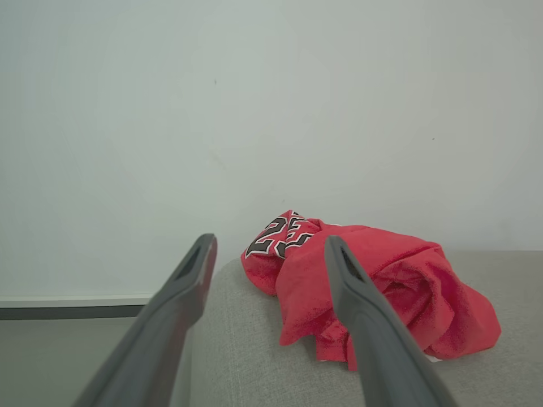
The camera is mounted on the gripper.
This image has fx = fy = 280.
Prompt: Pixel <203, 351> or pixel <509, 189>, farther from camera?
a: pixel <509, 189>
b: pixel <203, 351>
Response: a

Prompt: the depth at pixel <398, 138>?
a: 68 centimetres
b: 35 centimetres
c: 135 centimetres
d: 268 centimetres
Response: a

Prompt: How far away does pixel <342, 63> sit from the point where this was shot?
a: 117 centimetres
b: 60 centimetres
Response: b

